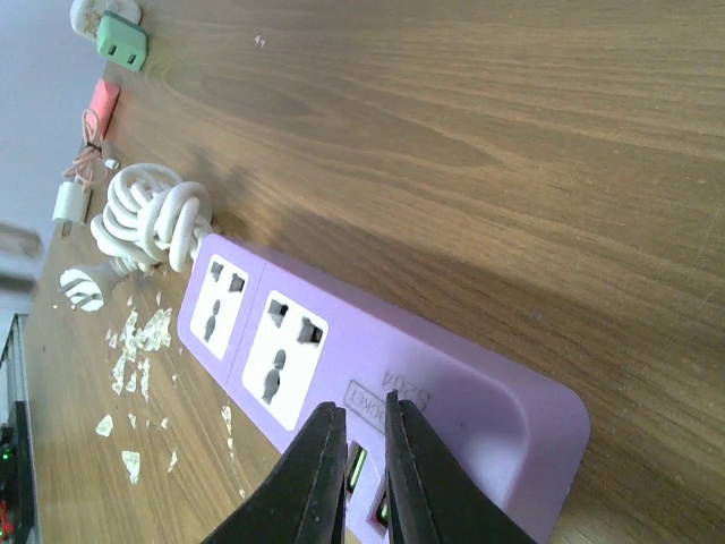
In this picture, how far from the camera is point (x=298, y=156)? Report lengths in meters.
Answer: approximately 0.209 m
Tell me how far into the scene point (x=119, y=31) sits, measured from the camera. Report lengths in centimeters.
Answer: approximately 43.1 cm
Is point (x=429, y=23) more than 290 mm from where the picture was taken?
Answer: no
